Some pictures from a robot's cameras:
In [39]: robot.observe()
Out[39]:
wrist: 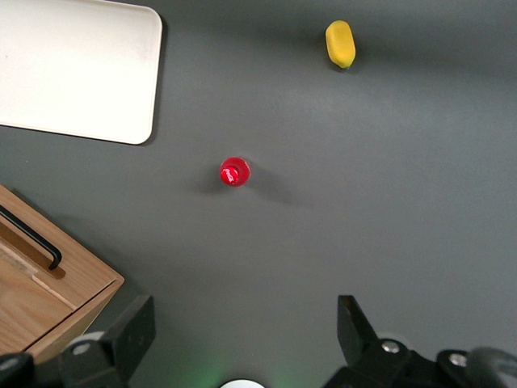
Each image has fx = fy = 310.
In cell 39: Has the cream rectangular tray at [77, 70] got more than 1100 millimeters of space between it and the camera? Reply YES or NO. NO
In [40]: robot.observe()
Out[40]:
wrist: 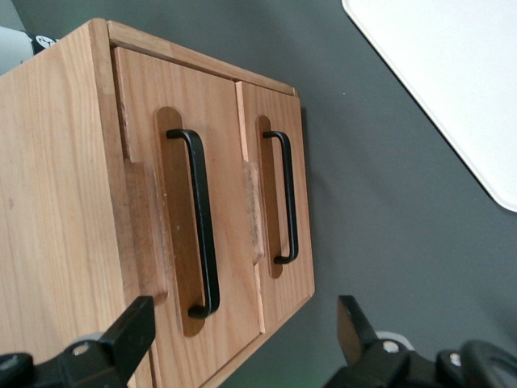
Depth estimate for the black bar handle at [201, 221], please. 265 millimeters
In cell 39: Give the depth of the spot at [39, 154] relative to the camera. 649 millimeters
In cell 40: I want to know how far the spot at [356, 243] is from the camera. 480 millimeters
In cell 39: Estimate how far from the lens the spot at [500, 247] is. 692 millimeters
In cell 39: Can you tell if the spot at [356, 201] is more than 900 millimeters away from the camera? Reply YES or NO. NO
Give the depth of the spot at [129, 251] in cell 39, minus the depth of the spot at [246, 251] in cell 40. 314 millimeters
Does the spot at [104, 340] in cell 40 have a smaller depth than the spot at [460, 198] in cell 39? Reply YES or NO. YES
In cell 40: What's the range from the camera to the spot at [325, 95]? 474 millimeters
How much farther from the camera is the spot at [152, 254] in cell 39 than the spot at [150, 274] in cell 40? 426 millimeters
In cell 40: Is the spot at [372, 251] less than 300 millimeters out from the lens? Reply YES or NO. NO
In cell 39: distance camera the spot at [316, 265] 692 millimeters
